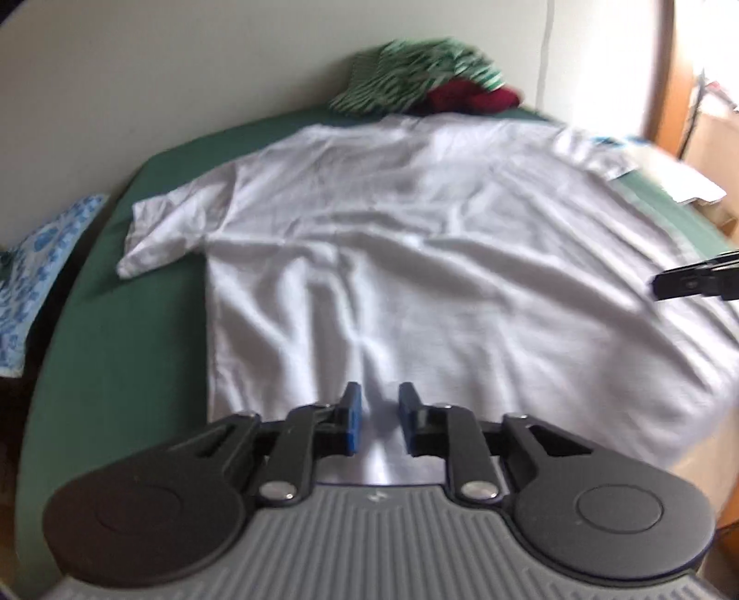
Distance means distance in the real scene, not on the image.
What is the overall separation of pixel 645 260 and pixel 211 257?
0.361m

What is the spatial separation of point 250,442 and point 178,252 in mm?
248

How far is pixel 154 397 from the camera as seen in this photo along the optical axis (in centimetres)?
17.0

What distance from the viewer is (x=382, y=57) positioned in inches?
21.50

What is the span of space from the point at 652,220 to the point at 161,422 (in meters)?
0.448

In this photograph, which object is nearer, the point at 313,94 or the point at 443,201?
the point at 443,201

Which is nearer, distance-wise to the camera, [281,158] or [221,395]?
[221,395]

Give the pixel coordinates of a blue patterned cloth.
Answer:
(41, 276)

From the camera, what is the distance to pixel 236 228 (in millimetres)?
276

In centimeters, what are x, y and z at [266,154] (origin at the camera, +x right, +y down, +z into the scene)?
(-14.1, -19.2, 38.6)

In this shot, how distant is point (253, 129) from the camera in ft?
1.835

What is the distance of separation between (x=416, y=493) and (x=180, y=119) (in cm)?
76.0

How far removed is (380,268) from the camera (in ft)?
0.742

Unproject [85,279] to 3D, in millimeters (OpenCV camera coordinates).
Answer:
(-313, -30, 267)

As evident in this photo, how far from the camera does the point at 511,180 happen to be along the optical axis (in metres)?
0.321

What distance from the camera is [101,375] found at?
7.11 inches

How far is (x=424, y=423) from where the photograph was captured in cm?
9.5

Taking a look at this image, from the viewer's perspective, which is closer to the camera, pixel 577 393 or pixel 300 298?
pixel 577 393
